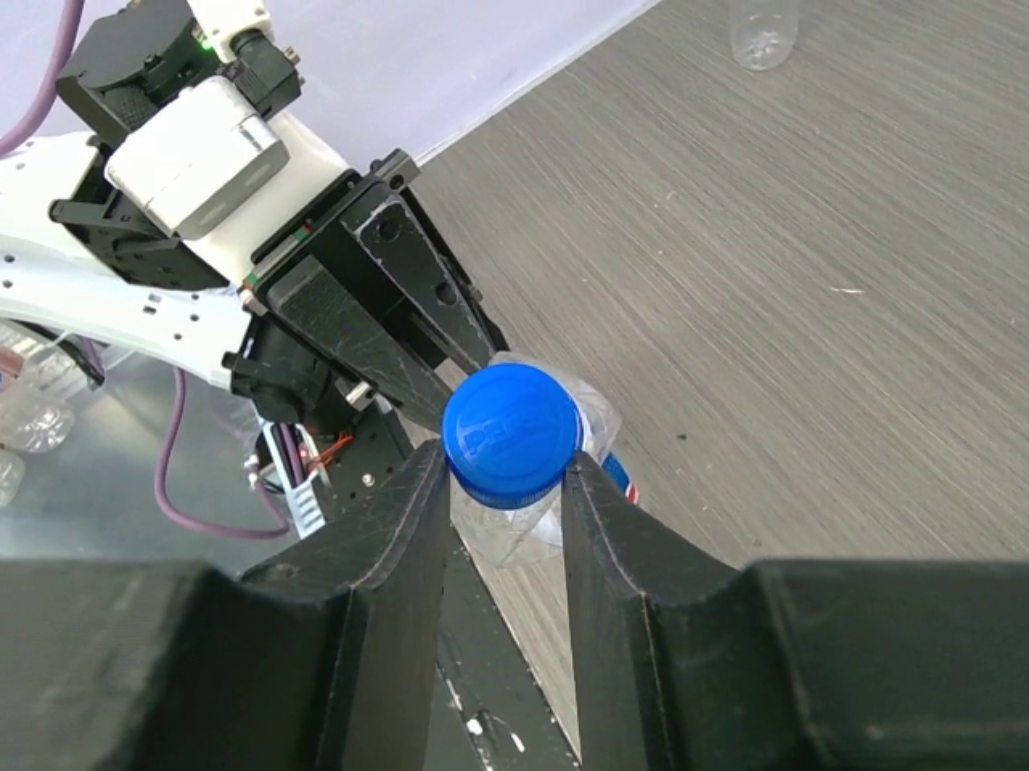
In the camera image, is it false that the bottle at (751,28) isn't on the dark blue cap at (512,429)'s right?
yes
If your eyes travel down the frame, which of the bottle at (751,28) or the dark blue cap at (512,429) is the final one they meet?
the dark blue cap
Does the bottle at (751,28) appear somewhere other than left of the photo's centre?
yes
If you set aside whichever of the bottle at (751,28) and the dark blue cap at (512,429) is farther from the camera, is the dark blue cap at (512,429) what remains?
yes
